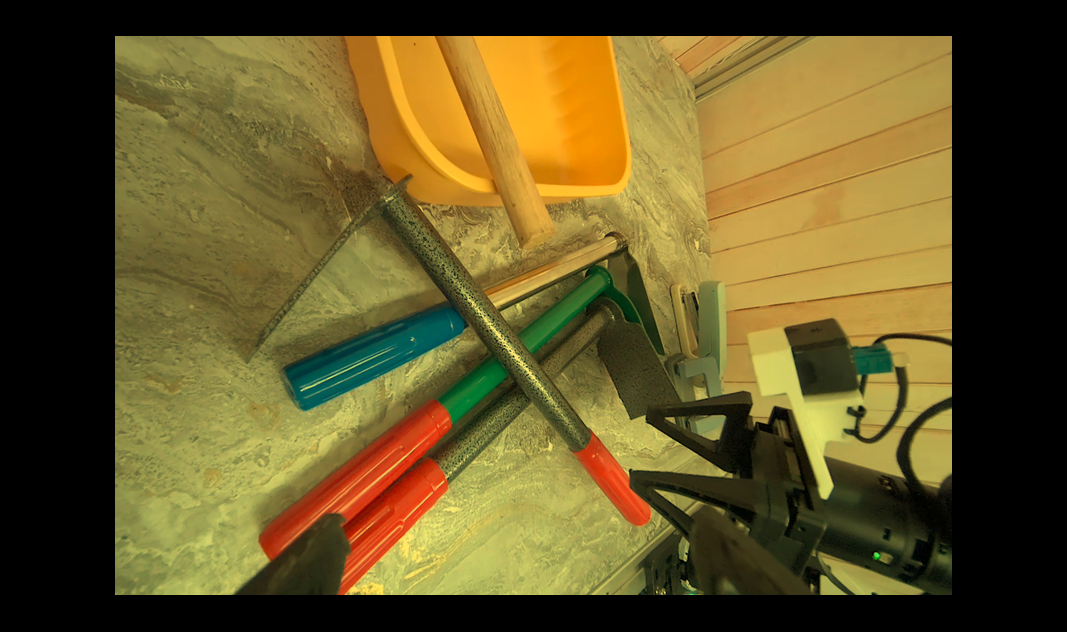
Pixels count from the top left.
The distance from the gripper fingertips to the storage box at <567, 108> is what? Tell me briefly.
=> I estimate 37.7 centimeters.
